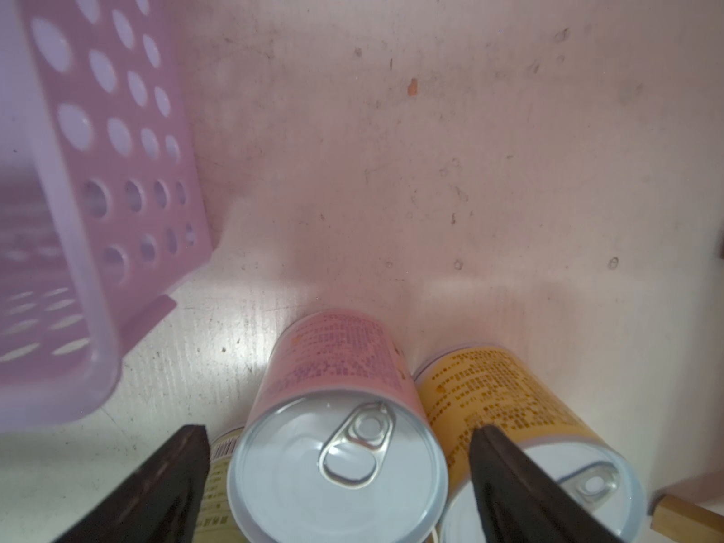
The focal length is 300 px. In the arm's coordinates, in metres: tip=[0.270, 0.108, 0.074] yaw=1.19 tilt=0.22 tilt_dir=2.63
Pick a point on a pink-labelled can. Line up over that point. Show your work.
Pink-labelled can: at (337, 372)
Where the gripper would land: (347, 427)
Offset right in the picture ≈ -0.004 m
Offset up in the picture ≈ 0.015 m
Picture right, in the arm's axes = (cos(yaw), sin(yaw)) = (cos(1.19), sin(1.19)) = (0.372, 0.928)
Picture up, in the arm's axes = (-sin(yaw), cos(yaw)) = (-0.928, 0.372)
Move = offset right × picture right + offset up × picture up = -0.004 × (0.372, 0.928) + 0.015 × (-0.928, 0.372) = (-0.015, 0.002) m
Target = tip + move = (0.270, 0.108) + (-0.015, 0.002) = (0.255, 0.110) m
Length of the move = √((-0.015)² + 0.002²) = 0.015 m
Lined up to begin with (within 0.02 m)? 0.015 < 0.02, so yes
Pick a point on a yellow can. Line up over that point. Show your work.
Yellow can: at (498, 390)
Where the gripper would land: (347, 427)
Offset right in the picture ≈ 0.066 m
Offset up in the picture ≈ -0.005 m (measured in the arm's xy plane; from this camera angle, the point appears above the landing spot)
Picture right, in the arm's axes = (cos(yaw), sin(yaw)) = (cos(1.19), sin(1.19)) = (0.372, 0.928)
Picture up, in the arm's axes = (-sin(yaw), cos(yaw)) = (-0.928, 0.372)
Move = offset right × picture right + offset up × picture up = 0.066 × (0.372, 0.928) + (-0.005) × (-0.928, 0.372) = (0.029, 0.059) m
Target = tip + move = (0.270, 0.108) + (0.029, 0.059) = (0.299, 0.167) m
Length of the move = √(0.029² + 0.059²) = 0.066 m
Lined up to begin with (within 0.02 m)? 0.066 ≥ 0.02, so no
